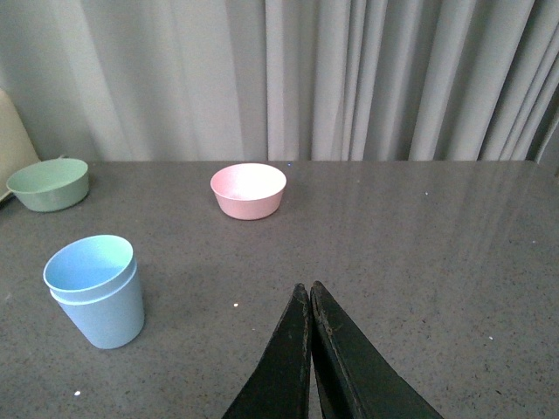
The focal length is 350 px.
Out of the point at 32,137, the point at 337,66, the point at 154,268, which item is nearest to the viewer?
the point at 154,268

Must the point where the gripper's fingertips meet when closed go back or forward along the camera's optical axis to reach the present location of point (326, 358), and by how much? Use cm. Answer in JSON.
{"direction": "back", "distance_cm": 2.3}

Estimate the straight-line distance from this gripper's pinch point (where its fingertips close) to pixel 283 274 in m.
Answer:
0.347

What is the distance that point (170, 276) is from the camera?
0.441 metres

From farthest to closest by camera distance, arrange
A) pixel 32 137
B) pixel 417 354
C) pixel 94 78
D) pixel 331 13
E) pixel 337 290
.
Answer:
pixel 32 137
pixel 94 78
pixel 331 13
pixel 337 290
pixel 417 354

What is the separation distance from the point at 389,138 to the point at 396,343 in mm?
459

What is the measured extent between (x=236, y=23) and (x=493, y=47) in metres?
0.437

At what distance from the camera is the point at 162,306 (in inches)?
15.71

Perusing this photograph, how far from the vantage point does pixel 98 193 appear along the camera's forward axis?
616 mm

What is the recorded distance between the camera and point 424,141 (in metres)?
0.701

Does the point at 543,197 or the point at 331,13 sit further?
the point at 543,197

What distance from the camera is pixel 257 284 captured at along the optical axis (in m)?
0.428

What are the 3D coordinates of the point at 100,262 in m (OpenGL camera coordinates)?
(-0.188, -0.051, -0.364)

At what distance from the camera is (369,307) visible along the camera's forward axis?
39.8 cm

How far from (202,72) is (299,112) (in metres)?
0.193

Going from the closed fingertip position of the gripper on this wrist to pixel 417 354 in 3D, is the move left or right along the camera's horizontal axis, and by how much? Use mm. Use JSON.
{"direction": "right", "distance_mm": 131}

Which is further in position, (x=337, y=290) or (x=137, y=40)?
(x=137, y=40)

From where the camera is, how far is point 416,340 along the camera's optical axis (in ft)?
1.185

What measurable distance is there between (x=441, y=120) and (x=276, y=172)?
0.345 m

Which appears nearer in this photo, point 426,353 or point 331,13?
point 426,353

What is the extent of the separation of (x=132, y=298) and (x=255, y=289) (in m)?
0.142

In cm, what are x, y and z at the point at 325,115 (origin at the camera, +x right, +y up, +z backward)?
(8.6, 18.5, -65.7)

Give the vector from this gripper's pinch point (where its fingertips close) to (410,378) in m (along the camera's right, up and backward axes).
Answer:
(0.115, -0.133, -0.225)

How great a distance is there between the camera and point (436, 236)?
51.1 centimetres

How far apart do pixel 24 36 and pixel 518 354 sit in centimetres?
86.1

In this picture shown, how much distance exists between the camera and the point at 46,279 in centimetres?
30.0

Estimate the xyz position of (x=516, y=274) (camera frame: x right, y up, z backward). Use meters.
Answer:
(0.305, -0.079, -0.443)
